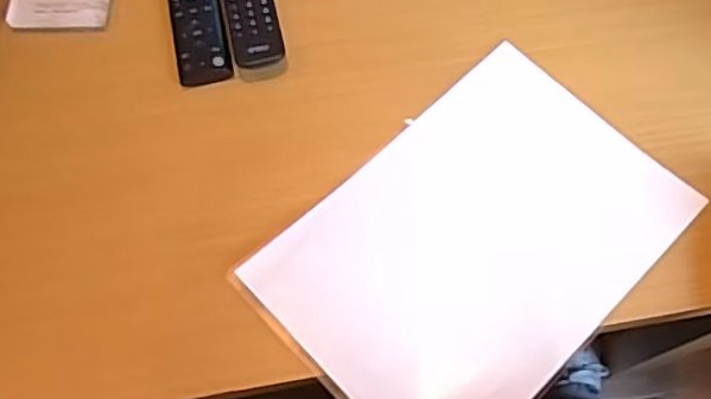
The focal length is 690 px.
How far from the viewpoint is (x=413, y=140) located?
551 mm

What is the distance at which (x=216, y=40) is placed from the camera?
22.92 inches

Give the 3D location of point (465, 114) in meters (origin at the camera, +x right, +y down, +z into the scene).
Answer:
(0.092, -0.069, 0.552)

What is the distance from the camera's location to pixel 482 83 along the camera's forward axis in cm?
55.6

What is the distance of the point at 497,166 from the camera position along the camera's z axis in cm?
53.9

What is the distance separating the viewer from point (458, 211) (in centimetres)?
53.2

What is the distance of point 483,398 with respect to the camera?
18.42 inches

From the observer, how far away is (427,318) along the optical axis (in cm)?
50.5

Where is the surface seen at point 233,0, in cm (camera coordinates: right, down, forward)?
(-10.2, -17.0, 59.1)

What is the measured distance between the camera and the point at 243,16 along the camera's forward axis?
22.99 inches

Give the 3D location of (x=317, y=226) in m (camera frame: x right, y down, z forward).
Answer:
(-0.027, 0.020, 0.529)

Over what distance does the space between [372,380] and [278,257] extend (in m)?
0.113

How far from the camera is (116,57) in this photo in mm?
593
